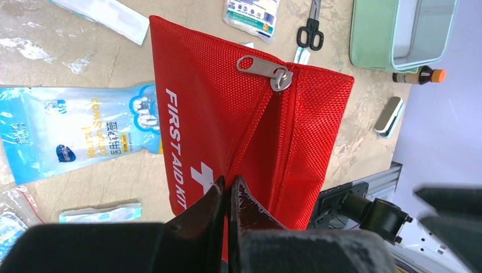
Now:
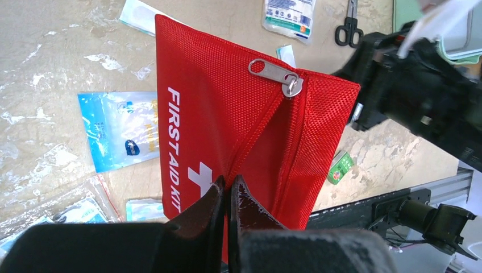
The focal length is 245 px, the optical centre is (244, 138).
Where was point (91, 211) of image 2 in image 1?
[11, 228]
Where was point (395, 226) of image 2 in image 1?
[337, 216]
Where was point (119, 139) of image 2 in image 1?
[47, 143]
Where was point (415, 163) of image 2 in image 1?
[358, 159]
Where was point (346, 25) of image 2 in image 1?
[308, 26]
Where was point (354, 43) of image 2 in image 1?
[315, 45]
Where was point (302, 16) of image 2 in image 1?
[265, 13]
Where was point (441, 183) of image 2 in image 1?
[377, 177]
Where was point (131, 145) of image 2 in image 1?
[64, 150]
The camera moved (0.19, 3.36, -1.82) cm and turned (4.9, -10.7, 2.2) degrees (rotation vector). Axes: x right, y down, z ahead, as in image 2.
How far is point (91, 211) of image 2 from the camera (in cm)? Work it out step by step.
Same point in image 1: (11, 228)
Lens distortion: small
Without the rotation = (11, 228) rotated by (-4.9, 10.7, -2.2) degrees = (83, 245)
Parallax in y = 245 − 211 = 34 px
Pixels from centre = 245 − 138 = 107 px
Depth = (focal length × move down − pixels from centre × move ahead) ÷ parallax = (245 × 3.36 − 107 × (-1.82)) ÷ 34 = (823.2 − (-194.74)) ÷ 34 = 1017.94 ÷ 34 = 29.9 cm
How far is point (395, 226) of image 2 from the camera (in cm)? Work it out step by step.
Same point in image 1: (337, 216)
Lens distortion: small
Without the rotation = (337, 216) rotated by (-4.9, 10.7, -2.2) degrees = (402, 244)
Parallax in y = 244 − 226 = 18 px
Pixels from centre = 244 − 138 = 106 px
Depth = (focal length × move down − pixels from centre × move ahead) ÷ parallax = (245 × 3.36 − 106 × (-1.82)) ÷ 18 = (823.2 − (-192.92)) ÷ 18 = 1016.12 ÷ 18 = 56.5 cm
